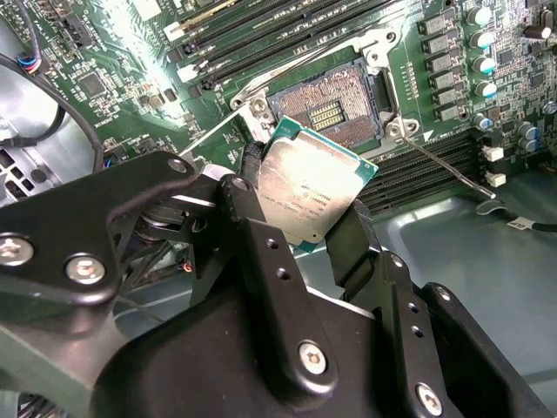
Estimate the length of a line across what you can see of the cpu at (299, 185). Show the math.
True size ≈ 4.2 cm
Edges: (260, 164), (345, 210)
Apparent size = √((345 − 260)² + (210 − 164)²) = 97 px
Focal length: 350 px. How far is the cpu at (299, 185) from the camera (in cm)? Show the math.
Depth = focal length × true size ÷ apparent size = 350 × 4.2 ÷ 97 = 15.2 cm
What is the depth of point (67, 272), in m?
0.062
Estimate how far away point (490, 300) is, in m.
0.179
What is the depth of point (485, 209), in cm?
22.4
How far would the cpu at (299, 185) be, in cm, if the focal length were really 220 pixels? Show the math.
Depth = focal length × true size ÷ apparent size = 220 × 4.2 ÷ 97 = 9.5 cm
